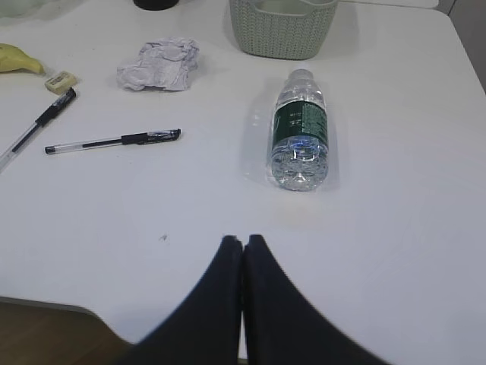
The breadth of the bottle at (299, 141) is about 2 inches.
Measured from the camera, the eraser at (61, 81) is 19 inches away.
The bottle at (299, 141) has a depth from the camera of 15 inches.
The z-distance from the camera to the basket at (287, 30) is 20 inches.
